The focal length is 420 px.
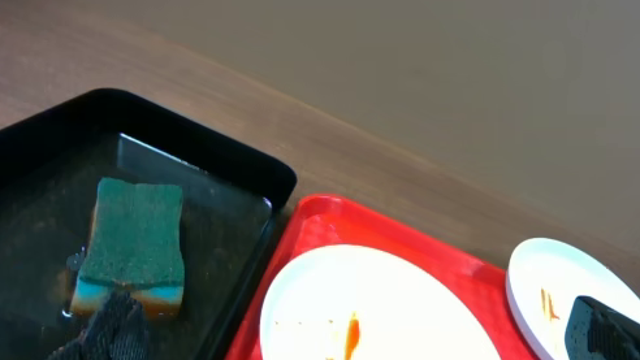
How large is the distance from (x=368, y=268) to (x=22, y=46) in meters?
0.42

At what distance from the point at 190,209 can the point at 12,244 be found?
115mm

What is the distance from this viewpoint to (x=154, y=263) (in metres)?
0.27

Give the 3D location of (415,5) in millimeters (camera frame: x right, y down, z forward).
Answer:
(123, -224, 528)

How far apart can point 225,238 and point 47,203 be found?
0.12 metres

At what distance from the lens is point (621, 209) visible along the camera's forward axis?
60.5 cm

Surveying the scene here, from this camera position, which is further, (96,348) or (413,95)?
(413,95)

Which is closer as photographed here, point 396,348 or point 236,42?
point 396,348

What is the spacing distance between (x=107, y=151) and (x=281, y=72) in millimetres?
299

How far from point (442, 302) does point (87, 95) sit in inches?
13.30

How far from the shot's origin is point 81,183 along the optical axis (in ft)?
1.09

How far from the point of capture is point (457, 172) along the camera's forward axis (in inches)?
24.74

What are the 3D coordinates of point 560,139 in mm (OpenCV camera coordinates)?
(343, -58, 573)

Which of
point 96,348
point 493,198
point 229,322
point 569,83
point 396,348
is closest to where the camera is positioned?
point 96,348

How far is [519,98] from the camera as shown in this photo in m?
0.56

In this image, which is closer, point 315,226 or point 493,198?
point 315,226

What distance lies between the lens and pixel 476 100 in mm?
572

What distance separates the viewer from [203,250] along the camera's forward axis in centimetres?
32.2

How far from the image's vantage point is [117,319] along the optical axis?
89mm

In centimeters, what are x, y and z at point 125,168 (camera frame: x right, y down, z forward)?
(-16.0, -1.0, 36.3)

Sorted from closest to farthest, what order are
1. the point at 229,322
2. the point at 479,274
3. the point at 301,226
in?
the point at 229,322, the point at 301,226, the point at 479,274

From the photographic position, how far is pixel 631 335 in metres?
0.07

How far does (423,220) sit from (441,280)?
3.79 inches
